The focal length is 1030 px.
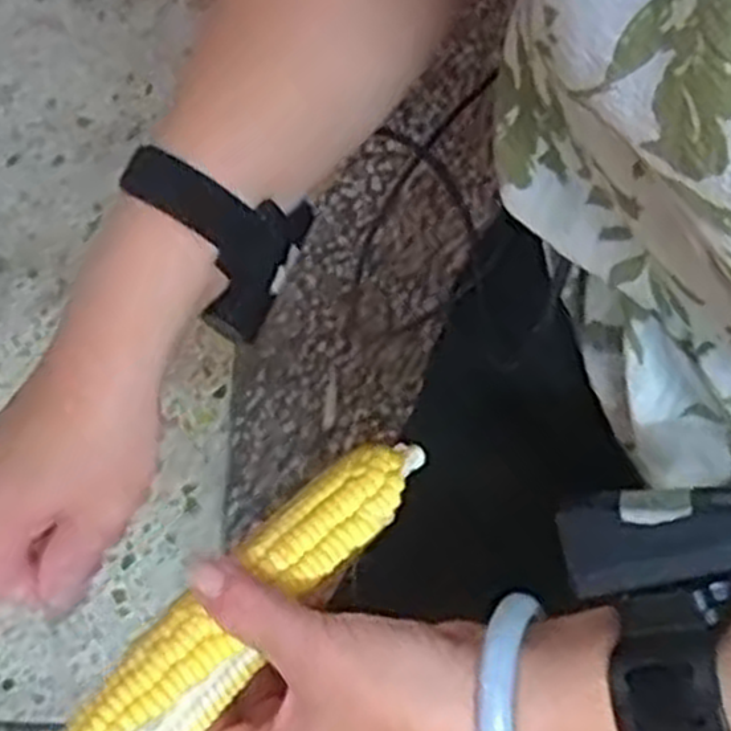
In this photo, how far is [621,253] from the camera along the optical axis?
376mm

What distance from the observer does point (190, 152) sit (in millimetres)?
397

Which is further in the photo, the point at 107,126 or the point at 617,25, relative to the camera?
the point at 107,126

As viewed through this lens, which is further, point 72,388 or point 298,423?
point 298,423

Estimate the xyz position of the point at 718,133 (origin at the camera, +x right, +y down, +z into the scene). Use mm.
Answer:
(82, -54, 239)

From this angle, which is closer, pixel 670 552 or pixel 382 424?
pixel 670 552

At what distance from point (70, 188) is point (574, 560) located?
3.234 ft

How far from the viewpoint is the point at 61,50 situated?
1.26 metres

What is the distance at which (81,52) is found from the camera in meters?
1.26

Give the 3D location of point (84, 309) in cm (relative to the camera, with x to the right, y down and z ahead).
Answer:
(-11.2, -2.3, 40.8)

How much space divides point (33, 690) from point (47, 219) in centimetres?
52.1

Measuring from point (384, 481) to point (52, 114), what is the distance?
967 millimetres

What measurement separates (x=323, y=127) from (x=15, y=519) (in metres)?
0.20

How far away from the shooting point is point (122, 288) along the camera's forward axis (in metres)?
0.40

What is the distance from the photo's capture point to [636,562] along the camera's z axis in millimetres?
353

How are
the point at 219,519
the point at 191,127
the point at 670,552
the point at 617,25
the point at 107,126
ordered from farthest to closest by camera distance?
the point at 107,126, the point at 219,519, the point at 191,127, the point at 670,552, the point at 617,25

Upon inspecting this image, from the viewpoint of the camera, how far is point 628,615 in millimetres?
354

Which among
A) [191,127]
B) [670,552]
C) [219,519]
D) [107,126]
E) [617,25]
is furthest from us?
[107,126]

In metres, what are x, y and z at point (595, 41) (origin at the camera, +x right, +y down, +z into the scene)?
(0.059, -0.083, 0.260)

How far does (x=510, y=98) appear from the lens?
400mm

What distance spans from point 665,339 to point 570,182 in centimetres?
7.6

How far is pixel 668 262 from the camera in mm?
341

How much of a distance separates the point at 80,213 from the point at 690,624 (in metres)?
0.99
